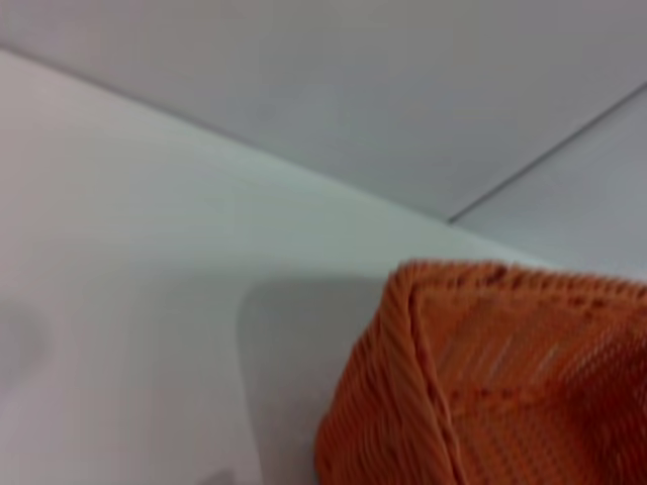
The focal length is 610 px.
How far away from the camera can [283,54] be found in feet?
1.021

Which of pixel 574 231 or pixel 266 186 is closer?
pixel 266 186

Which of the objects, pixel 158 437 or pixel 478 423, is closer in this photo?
pixel 158 437

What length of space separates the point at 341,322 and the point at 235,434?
0.099m

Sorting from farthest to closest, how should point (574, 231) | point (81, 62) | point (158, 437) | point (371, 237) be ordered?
1. point (574, 231)
2. point (371, 237)
3. point (81, 62)
4. point (158, 437)

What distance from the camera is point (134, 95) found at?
1.069 ft

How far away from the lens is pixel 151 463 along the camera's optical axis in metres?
0.244

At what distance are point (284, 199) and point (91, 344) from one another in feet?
0.501

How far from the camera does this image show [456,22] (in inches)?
12.06

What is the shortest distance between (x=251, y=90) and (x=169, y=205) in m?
0.076

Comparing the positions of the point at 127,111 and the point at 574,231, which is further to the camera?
the point at 574,231

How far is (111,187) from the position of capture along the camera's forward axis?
0.970ft

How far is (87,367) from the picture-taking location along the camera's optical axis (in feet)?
0.807

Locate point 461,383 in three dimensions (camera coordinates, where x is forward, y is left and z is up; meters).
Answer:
(0.335, -0.078, -0.075)

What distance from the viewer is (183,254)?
0.990 feet

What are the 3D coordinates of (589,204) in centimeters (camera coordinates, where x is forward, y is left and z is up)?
(47.0, -20.7, 3.1)

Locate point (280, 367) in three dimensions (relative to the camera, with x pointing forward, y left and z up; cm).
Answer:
(30.5, 1.8, -6.1)

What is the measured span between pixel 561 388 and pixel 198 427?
9.27 inches

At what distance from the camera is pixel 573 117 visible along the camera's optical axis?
1.255ft

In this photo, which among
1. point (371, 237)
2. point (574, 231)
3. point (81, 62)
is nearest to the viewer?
point (81, 62)

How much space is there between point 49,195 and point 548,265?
420mm

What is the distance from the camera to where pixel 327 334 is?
1.100 ft

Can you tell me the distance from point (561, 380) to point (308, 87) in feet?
0.758
